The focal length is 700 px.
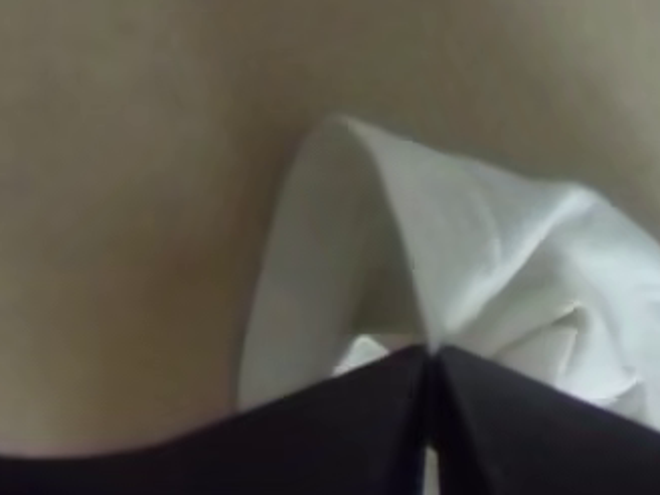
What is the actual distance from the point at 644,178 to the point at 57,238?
0.16 metres

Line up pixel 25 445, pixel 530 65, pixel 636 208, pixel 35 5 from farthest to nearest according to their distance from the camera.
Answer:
pixel 636 208
pixel 530 65
pixel 25 445
pixel 35 5

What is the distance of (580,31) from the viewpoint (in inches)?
6.67

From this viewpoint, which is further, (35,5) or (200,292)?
(200,292)

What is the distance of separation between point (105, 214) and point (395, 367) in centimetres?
7.4

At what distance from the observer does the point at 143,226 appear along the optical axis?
5.59 inches

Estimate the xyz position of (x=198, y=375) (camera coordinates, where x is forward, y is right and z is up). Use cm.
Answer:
(15.6, -3.0, -2.9)

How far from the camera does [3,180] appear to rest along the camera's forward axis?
5.06 inches

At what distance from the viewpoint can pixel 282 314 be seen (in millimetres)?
153

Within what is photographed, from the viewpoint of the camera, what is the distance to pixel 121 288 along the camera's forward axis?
0.14 meters

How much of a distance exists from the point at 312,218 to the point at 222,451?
0.301 feet

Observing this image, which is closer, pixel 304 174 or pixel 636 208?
pixel 304 174

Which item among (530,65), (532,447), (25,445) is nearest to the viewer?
(532,447)

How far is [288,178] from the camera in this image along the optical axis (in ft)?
0.50

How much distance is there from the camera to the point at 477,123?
0.542 ft

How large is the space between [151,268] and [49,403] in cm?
3.9

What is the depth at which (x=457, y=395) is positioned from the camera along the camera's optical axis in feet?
0.27

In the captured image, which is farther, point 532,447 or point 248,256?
point 248,256

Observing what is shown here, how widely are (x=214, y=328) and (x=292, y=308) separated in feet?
0.06

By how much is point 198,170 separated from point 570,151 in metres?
0.10

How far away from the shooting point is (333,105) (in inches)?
5.91

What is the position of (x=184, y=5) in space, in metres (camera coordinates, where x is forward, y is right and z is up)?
(0.132, -0.030, 0.048)

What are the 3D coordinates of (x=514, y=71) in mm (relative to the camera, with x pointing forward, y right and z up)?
(165, 46, 44)
